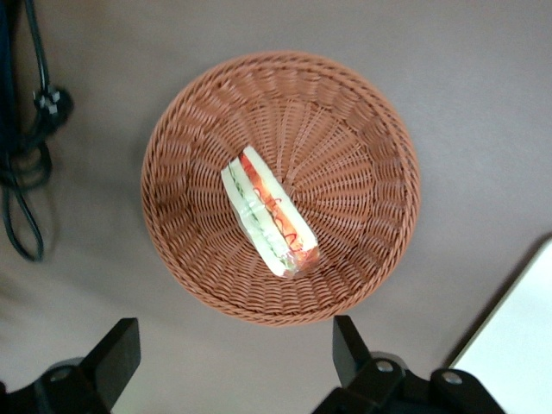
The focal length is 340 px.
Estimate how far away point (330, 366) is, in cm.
46.1
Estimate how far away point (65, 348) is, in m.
0.484
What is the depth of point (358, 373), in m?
0.105
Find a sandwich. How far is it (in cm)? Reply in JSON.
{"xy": [267, 210], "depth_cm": 32.0}
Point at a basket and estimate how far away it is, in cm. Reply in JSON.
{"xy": [362, 137], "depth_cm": 36.6}
